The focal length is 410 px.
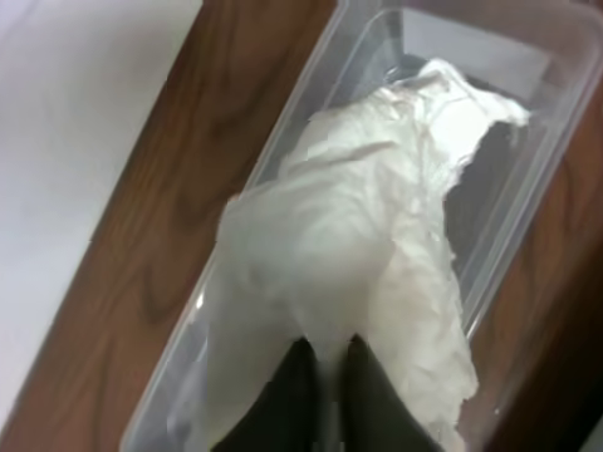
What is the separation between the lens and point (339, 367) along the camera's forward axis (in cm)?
8.6

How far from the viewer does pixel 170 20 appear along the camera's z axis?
34.2 cm

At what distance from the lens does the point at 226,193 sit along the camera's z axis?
0.337m

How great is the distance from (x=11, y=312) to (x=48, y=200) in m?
0.098

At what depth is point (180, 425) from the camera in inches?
10.27

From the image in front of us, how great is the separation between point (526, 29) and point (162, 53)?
0.921ft

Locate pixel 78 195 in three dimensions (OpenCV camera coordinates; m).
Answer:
(-0.182, -0.025, 0.343)

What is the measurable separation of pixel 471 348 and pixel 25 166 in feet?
1.095

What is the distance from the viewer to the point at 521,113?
0.880 ft

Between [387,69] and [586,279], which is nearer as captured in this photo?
[586,279]

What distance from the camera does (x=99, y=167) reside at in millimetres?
348

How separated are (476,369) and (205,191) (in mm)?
246

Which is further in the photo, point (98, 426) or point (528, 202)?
point (98, 426)

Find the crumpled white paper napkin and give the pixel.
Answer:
(352,252)

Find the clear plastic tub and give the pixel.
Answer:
(555, 74)

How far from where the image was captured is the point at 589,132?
25.9 cm

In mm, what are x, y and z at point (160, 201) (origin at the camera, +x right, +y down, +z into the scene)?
(-120, -21, 356)

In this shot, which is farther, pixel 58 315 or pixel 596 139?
pixel 58 315

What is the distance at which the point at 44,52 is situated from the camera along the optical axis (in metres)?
0.272
